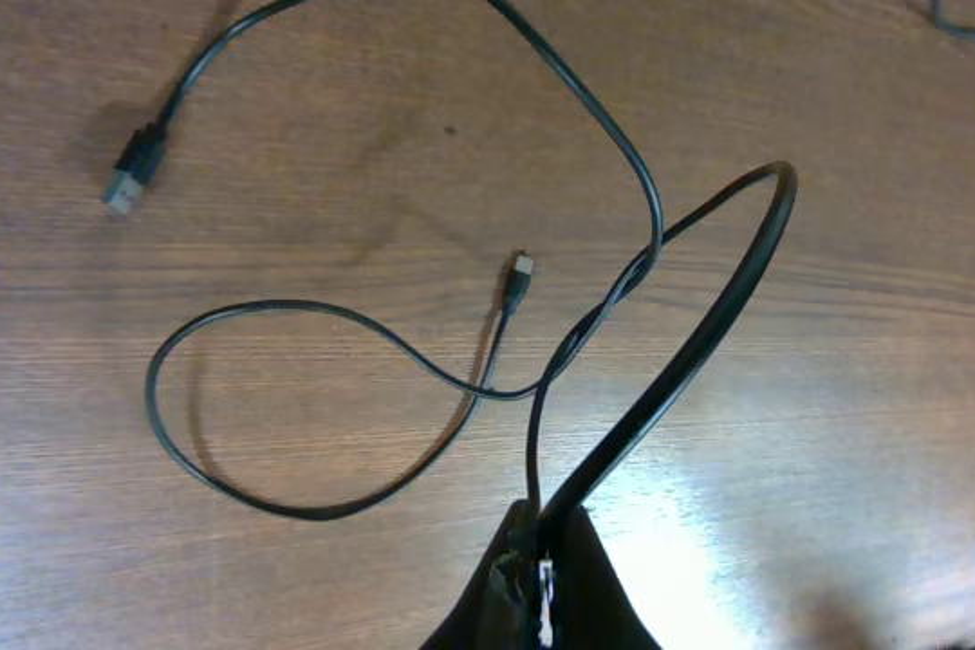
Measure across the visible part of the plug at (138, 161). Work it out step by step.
Real size ≈ 3.5 cm
Endpoints: (113, 208), (159, 126)
Apparent size = √((159 − 113)² + (208 − 126)²) = 94 px
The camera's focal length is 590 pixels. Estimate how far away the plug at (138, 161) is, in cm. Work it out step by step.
Depth = focal length × real size / apparent size = 590 × 3.5 / 94 = 22.0 cm
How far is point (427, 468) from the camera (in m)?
0.293
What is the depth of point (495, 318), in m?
0.288
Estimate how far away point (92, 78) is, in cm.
21.0
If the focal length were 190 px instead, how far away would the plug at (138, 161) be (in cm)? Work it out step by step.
Depth = focal length × real size / apparent size = 190 × 3.5 / 94 = 7.1 cm
